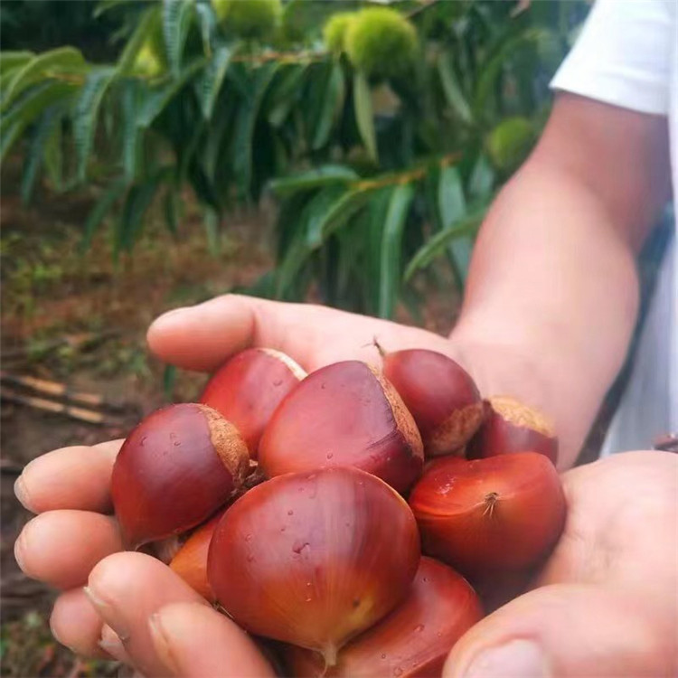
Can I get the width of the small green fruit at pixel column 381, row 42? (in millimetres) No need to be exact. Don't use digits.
Fifty millimetres
